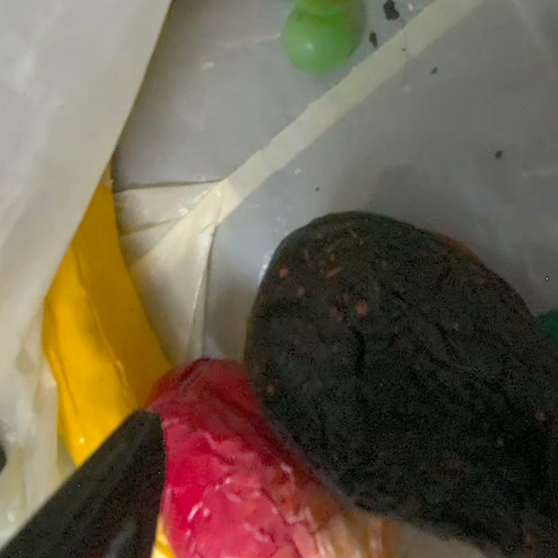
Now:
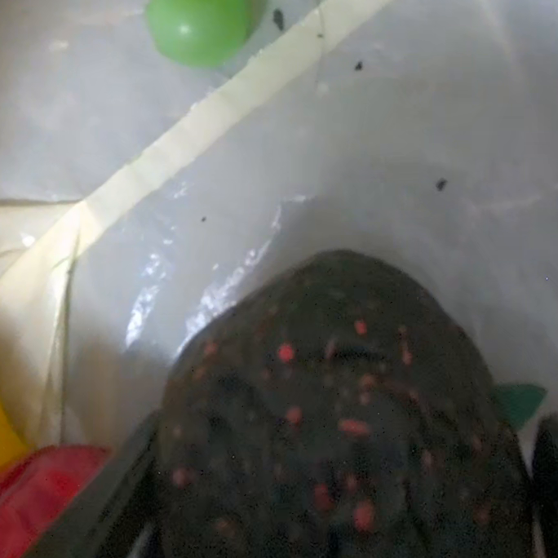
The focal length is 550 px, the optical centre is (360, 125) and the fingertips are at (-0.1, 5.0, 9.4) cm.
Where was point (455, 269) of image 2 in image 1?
[511, 219]
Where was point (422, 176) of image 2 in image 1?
[484, 149]
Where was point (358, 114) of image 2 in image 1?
[434, 106]
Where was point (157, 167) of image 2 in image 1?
[281, 152]
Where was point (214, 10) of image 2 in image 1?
[329, 33]
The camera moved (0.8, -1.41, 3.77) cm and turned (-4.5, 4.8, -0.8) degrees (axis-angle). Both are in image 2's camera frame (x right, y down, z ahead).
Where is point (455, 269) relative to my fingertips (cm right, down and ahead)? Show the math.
Match in image 1: (511, 219)
Lens distortion: small
With the camera's turn undone = (511, 219) rotated by (4.5, -4.8, 0.8) degrees = (460, 175)
Parallax in y = 175 - 269 = -94 px
Pixels from centre = 175 - 125 = 50 px
Depth = (focal length · move down - pixels from centre · move ahead) / parallax = (550 · (-1.41) - 50 · 3.77) / (-94) = (-775.5 - 188.5) / (-94) = -964 / (-94) = 10.3 cm
Right of the camera ≈ 1.8 cm
Down from the camera ≈ 2.5 cm
From the fingertips = (right, down, depth) - fingertips = (1.8, 2.5, 10.3) - (-0.1, 5.0, 9.4) = (1.9, -2.5, 0.9) cm
Between the fingers? no
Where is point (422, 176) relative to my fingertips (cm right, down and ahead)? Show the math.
Match in image 1: (484, 149)
Lens distortion: small
With the camera's turn undone = (484, 149) rotated by (4.5, -4.8, 0.8) degrees = (436, 107)
Parallax in y = 107 - 176 = -69 px
Pixels from centre = 107 - 125 = -18 px
Depth = (focal length · move down - pixels from centre · move ahead) / parallax = (550 · (-1.41) - (-18) · 3.77) / (-69) = (-775.5 - (-67.86)) / (-69) = -707.64 / (-69) = 10.3 cm
Right of the camera = (x - centre x) · depth / focal length = (422 - 360) · 10.3 / 550 = 1.2 cm
Down from the camera = (y - centre y) · depth / focal length = (176 - 125) · 10.3 / 550 = 1.0 cm
From the fingertips = (right, down, depth) - fingertips = (1.2, 1.0, 10.3) - (-0.1, 5.0, 9.4) = (1.3, -4.0, 0.9) cm
Between the fingers? no
